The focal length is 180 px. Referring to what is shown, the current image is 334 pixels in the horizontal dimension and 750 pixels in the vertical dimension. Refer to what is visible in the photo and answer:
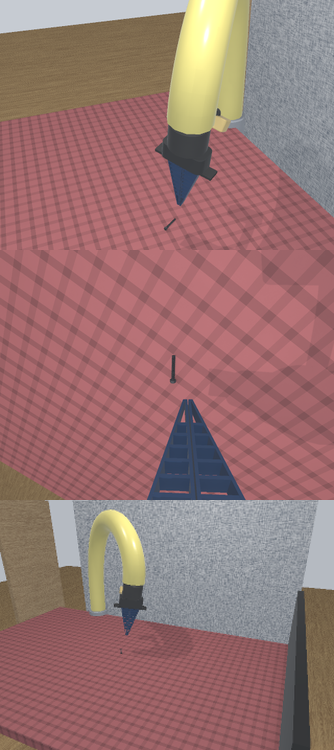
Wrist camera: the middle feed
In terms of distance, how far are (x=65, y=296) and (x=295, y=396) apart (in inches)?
10.46

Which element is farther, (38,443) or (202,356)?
(38,443)

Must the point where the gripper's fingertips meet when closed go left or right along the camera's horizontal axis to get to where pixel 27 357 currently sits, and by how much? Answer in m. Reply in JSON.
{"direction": "left", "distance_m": 0.205}

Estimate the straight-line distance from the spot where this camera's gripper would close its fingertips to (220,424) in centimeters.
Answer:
10.3

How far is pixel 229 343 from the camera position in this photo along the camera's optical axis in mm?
181

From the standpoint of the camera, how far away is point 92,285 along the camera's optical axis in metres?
0.184

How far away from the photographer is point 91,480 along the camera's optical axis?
34.8 centimetres

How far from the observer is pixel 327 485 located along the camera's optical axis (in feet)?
0.761

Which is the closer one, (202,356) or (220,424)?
(202,356)

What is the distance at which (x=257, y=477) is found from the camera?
25.2 cm

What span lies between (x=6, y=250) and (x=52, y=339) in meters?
0.096

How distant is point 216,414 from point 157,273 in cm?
16.7

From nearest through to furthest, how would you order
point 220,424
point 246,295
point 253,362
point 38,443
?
point 246,295 < point 253,362 < point 220,424 < point 38,443

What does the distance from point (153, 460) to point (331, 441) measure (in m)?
0.230

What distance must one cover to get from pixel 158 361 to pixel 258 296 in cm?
11.5

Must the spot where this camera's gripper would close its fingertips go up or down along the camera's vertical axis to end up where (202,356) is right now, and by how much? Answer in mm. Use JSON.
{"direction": "up", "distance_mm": 43}

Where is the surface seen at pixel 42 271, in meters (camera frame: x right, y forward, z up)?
(-0.130, 0.189, 0.108)

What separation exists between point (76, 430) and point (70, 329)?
0.552 ft

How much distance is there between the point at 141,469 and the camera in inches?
11.80

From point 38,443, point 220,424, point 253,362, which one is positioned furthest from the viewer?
point 38,443

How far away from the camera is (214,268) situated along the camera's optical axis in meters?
0.155

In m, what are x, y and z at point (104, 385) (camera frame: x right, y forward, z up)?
(-0.081, 0.238, -0.014)

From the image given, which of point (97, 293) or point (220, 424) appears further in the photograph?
point (220, 424)

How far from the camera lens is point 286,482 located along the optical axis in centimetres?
24.4

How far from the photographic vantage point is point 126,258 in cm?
16.7

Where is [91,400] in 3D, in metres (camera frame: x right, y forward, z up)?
(-0.106, 0.256, -0.036)

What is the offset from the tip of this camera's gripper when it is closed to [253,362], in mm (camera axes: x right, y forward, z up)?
(71, 39, 35)
